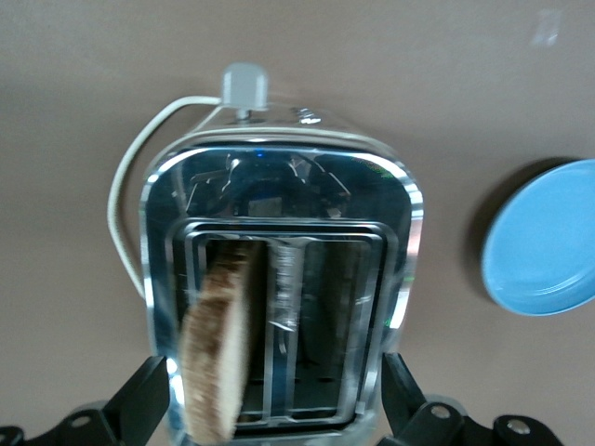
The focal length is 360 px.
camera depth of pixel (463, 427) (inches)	3.9
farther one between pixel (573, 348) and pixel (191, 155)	pixel (573, 348)
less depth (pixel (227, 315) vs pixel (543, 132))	pixel (227, 315)
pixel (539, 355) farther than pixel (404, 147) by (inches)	5.6
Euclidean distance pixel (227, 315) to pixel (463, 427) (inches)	4.6
